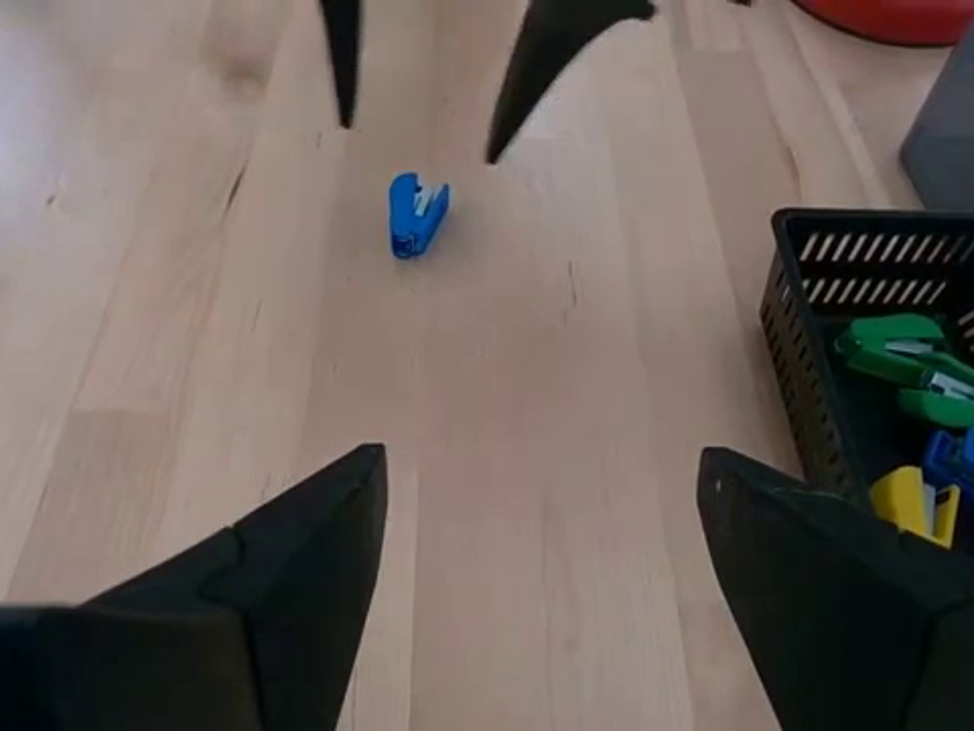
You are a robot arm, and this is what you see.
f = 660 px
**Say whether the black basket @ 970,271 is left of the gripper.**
No.

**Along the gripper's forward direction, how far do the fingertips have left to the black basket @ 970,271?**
0.178 meters along the approach axis.

